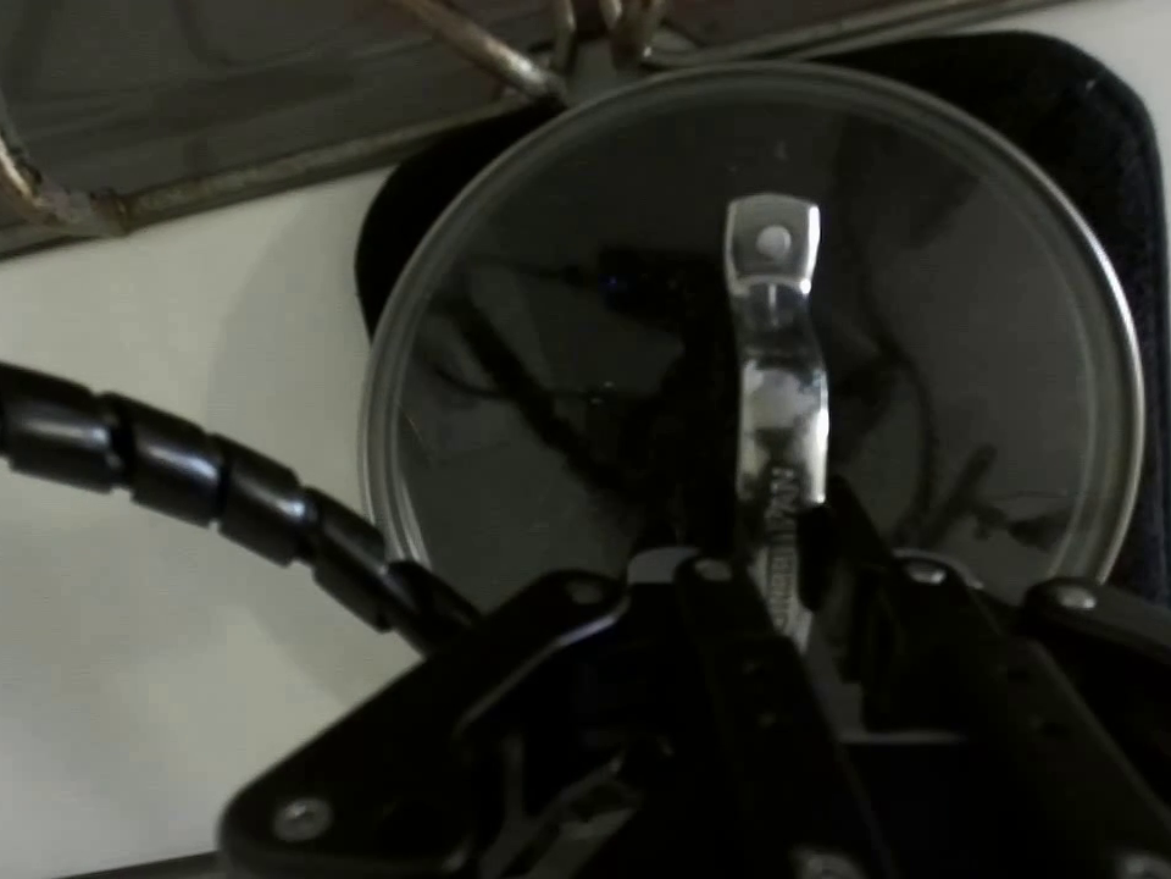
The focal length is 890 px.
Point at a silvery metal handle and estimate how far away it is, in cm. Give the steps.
Pixel: (773, 221)
Edges: (740, 422), (827, 417)
Size in pixels = √((827 − 740)² + (422 − 417)²) = 87 px
Real size ≈ 1.5 cm
Distance from the camera = focal length × real size / size in pixels = 890 × 1.5 / 87 = 15.3 cm
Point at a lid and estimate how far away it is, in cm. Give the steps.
Pixel: (551, 404)
Edges: (375, 343), (1127, 317)
Size in pixels = √((1127 − 375)² + (343 − 317)²) = 752 px
Real size ≈ 15.8 cm
Distance from the camera = focal length × real size / size in pixels = 890 × 15.8 / 752 = 18.7 cm
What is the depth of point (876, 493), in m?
0.196
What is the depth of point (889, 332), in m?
0.185
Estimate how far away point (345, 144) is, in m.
0.204
